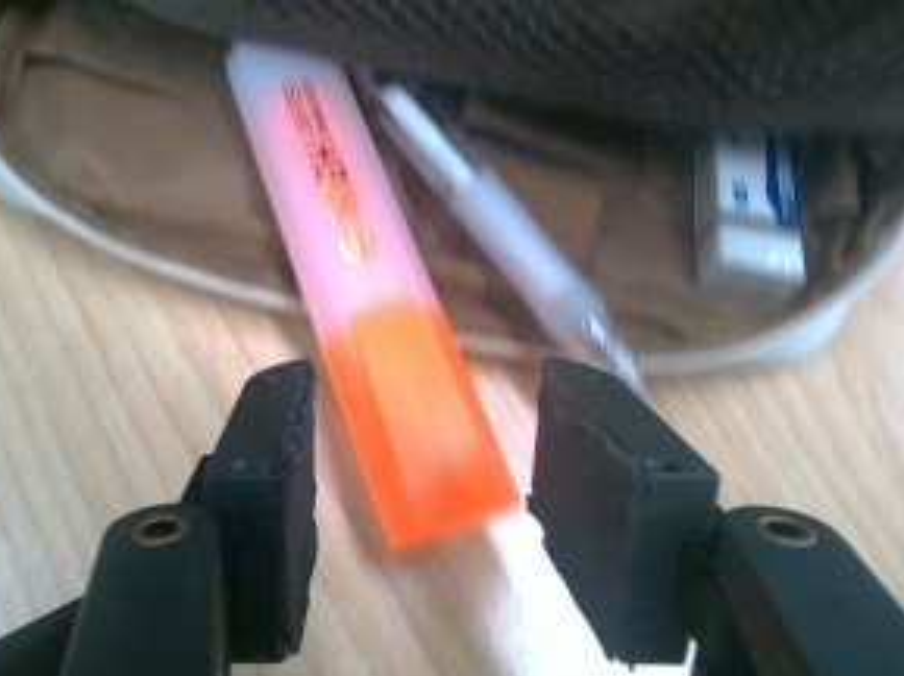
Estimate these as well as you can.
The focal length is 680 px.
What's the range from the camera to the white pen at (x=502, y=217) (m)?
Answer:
approximately 0.140 m
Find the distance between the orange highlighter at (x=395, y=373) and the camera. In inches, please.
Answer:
approximately 5.0 in
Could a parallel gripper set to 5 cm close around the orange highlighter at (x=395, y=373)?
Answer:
yes
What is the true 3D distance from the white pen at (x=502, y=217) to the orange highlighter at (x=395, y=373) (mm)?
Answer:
approximately 42 mm
